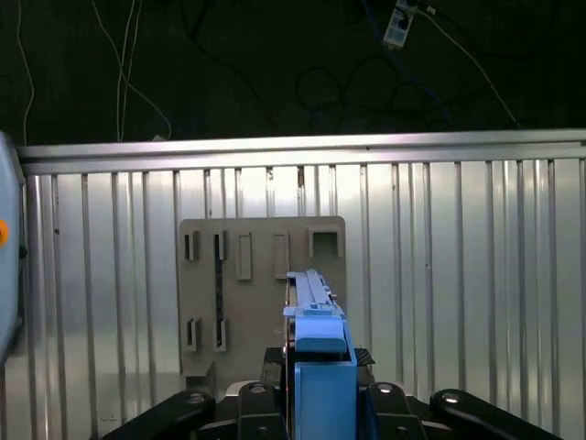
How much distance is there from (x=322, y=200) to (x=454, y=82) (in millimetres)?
1096

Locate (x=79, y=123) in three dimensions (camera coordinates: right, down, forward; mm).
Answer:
(-775, -372, 1312)

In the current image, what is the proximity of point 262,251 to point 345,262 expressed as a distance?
105 millimetres

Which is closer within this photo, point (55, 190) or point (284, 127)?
point (55, 190)

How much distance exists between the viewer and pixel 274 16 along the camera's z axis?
129.2 cm

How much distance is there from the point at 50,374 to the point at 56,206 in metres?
0.219

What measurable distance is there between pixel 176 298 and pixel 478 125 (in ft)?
4.094

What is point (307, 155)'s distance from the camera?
463mm

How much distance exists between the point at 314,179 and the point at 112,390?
379 mm

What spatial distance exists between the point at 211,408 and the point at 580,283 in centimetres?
53.0

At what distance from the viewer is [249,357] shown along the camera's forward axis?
1.503ft

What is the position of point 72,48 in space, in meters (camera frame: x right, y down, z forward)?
(-0.800, -0.648, 1.312)

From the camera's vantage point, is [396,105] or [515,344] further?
[396,105]

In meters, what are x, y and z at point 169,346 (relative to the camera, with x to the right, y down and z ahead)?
(-0.157, 0.155, 0.465)

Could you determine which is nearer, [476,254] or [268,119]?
[476,254]

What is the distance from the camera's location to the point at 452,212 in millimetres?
461

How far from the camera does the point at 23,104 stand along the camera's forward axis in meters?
1.317

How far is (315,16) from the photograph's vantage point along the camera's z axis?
1.286m

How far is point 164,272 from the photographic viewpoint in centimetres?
46.4

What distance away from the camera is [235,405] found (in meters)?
0.107

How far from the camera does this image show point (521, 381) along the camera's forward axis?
46.0cm
